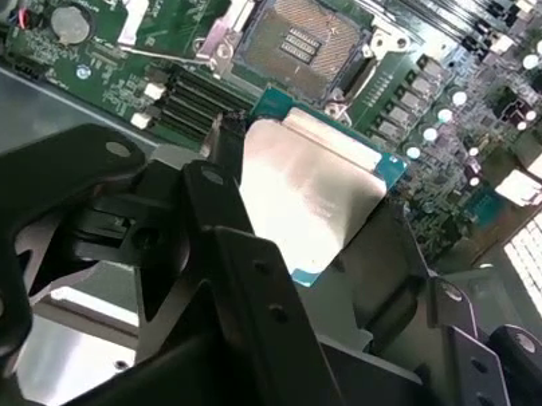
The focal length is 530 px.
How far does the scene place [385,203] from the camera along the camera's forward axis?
15.3 centimetres

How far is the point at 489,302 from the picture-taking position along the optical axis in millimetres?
291

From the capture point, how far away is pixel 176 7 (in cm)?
28.1

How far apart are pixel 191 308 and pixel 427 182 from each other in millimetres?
274

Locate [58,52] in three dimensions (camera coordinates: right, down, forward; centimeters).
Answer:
(-11.9, -8.4, 29.5)

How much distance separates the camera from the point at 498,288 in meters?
0.300

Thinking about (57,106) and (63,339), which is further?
(63,339)

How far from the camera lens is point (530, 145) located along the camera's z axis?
30.8 cm

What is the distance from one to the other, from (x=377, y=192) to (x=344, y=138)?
0.064 ft

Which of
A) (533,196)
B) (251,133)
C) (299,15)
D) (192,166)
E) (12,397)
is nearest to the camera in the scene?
(12,397)

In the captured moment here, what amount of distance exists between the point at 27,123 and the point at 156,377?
0.784ft

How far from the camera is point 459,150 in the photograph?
1.071 ft

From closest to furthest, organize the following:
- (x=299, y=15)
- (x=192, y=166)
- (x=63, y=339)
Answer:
1. (x=192, y=166)
2. (x=299, y=15)
3. (x=63, y=339)

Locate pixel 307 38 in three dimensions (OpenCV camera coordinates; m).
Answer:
(0.020, -0.088, 0.286)

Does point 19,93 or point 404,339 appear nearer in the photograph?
point 404,339

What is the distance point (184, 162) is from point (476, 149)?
0.782 feet

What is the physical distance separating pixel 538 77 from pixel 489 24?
4.6cm

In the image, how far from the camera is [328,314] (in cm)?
29.5

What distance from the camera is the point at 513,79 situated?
301 millimetres

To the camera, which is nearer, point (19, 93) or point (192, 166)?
point (192, 166)

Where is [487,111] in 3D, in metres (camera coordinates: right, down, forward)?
(0.127, -0.053, 0.312)

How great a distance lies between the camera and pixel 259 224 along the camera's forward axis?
0.517ft

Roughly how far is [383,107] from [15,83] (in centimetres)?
20.8
